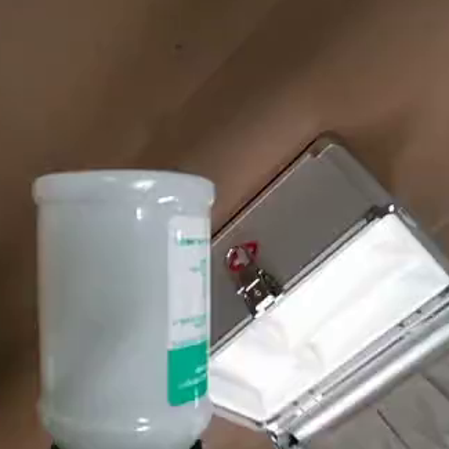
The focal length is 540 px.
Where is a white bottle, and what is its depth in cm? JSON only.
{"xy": [123, 235], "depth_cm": 11.8}
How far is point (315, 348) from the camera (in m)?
0.500
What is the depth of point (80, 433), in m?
0.123
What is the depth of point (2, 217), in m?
0.453
